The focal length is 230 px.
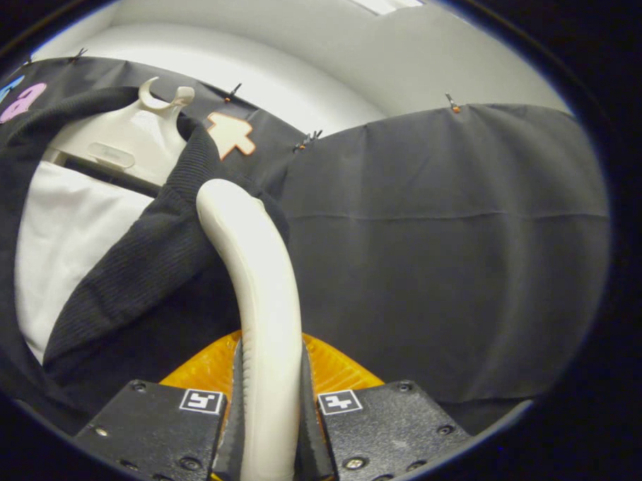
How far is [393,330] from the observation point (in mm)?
339

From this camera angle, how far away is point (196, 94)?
0.516 metres

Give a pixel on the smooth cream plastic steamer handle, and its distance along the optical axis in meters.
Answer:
(256,281), 0.110 meters

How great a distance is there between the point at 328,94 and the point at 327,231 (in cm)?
103.7

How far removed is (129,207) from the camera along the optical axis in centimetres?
11.1

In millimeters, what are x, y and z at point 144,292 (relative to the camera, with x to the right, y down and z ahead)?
(-96, 34, 95)

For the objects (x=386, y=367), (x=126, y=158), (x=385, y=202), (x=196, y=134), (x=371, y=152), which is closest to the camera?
(x=126, y=158)

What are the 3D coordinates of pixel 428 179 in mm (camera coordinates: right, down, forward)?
(212, -131, 389)

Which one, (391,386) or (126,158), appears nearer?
(391,386)

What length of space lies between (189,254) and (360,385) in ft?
0.421

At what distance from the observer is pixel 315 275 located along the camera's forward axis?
0.488 metres

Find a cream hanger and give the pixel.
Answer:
(130, 137)

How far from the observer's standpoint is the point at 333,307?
0.427 meters

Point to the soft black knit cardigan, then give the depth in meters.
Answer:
[136, 267], 0.095 meters

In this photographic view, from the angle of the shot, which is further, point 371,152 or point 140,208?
point 371,152

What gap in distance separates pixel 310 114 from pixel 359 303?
0.936 metres

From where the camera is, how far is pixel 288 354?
3.79 inches

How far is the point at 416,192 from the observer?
399 millimetres

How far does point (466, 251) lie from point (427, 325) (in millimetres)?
142

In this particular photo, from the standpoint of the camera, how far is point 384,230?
41.8 cm
